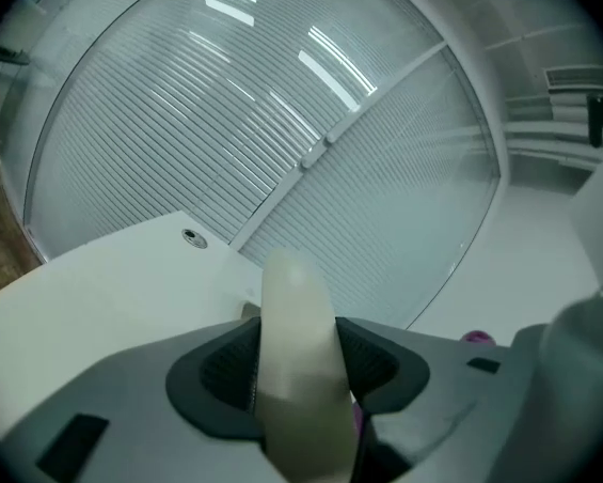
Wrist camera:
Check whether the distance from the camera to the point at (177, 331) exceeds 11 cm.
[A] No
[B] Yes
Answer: B
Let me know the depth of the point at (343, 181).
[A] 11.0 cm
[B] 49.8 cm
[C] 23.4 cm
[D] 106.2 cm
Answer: B
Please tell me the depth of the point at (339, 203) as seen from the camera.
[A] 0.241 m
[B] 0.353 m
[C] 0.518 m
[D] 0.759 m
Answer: C
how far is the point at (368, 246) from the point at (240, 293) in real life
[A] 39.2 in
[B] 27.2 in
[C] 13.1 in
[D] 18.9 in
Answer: D
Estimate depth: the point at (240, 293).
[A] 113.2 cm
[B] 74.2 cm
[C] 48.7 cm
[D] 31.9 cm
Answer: D
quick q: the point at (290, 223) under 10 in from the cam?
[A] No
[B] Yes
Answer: A
